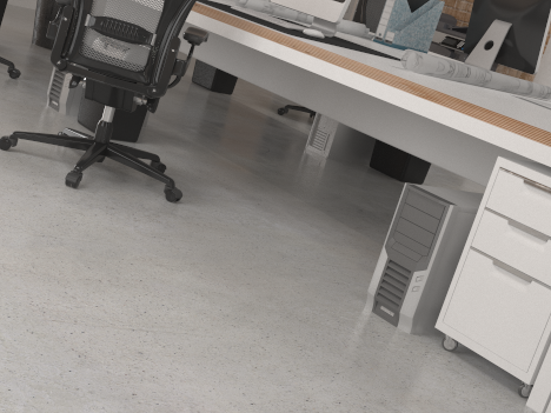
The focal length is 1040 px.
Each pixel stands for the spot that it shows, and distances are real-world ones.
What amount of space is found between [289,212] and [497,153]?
0.93 meters

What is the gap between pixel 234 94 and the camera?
26.6ft

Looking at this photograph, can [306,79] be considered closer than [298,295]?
No

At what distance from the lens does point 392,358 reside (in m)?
3.22

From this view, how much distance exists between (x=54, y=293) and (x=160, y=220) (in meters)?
1.11

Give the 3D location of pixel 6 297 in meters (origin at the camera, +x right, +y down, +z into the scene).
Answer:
(-0.72, 0.24, 2.72)

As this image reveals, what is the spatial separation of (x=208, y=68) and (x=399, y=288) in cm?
469

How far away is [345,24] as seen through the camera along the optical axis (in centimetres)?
572

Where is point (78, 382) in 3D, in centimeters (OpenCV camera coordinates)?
(-45, 41, 236)

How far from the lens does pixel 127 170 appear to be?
458cm

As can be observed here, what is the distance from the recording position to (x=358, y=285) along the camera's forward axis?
3895mm

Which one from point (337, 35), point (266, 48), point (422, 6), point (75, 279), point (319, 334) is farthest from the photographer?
point (422, 6)

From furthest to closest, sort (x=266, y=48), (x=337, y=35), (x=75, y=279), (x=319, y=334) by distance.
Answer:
(x=337, y=35) → (x=266, y=48) → (x=319, y=334) → (x=75, y=279)

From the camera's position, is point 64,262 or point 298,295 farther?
point 298,295

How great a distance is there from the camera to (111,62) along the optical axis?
4021mm

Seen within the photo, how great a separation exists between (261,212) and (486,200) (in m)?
1.41

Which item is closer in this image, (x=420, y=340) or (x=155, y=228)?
(x=420, y=340)

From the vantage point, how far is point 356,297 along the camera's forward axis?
3736 millimetres

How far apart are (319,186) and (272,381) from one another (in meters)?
2.85

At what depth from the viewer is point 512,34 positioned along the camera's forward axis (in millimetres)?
5432

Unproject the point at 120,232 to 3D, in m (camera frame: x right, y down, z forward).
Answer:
(-0.54, 0.09, 3.62)

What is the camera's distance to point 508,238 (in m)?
3.27

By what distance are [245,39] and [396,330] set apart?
57.1 inches
